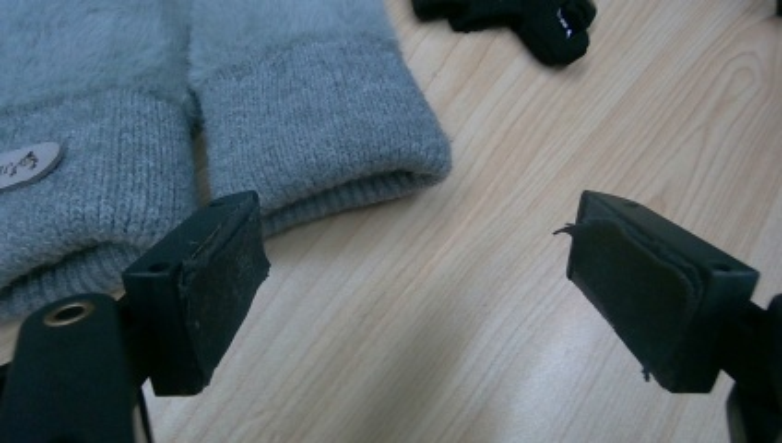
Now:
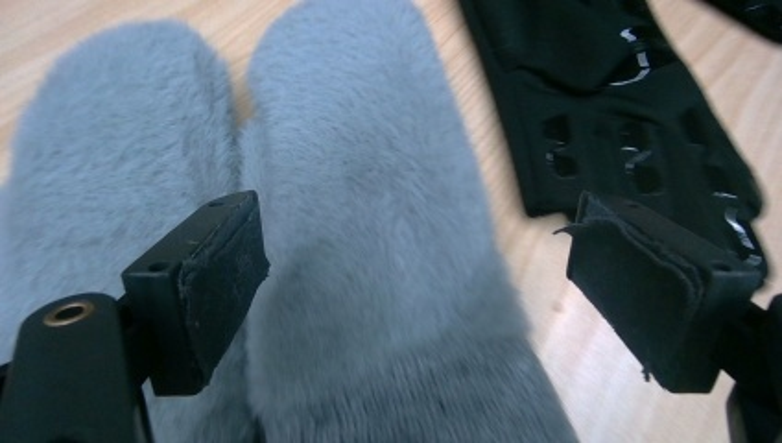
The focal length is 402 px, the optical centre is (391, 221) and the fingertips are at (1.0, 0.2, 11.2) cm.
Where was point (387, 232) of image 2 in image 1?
out of view
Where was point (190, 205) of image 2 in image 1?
out of view
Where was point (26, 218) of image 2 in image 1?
out of view
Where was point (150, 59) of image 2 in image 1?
out of view
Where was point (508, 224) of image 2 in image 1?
[404, 26]
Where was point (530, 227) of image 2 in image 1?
[421, 28]
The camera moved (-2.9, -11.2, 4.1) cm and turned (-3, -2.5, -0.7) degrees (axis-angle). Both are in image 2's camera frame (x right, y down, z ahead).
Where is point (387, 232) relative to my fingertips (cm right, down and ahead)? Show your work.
Match in image 1: out of view, so can't triangulate
Depth ≈ 10.6 cm
Right of the camera = (x - centre x) · depth / focal length = (387 - 391) · 10.6 / 402 = -0.1 cm
Down from the camera = (y - centre y) · depth / focal length = (232 - 221) · 10.6 / 402 = 0.3 cm
Offset = (right, down, depth) - fingertips = (-0.1, 0.3, 10.6) - (1.0, 0.2, 11.2) = (-1.1, 0.1, -0.6) cm
Between the fingers? yes
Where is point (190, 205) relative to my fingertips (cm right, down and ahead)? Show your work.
Match in image 1: out of view, so can't triangulate
Depth ≈ 12.6 cm
Right of the camera = (x - centre x) · depth / focal length = (190 - 391) · 12.6 / 402 = -6.3 cm
Down from the camera = (y - centre y) · depth / focal length = (205 - 221) · 12.6 / 402 = -0.5 cm
Offset = (right, down, depth) - fingertips = (-6.3, -0.5, 12.6) - (1.0, 0.2, 11.2) = (-7.3, -0.7, 1.4) cm
Between the fingers? no
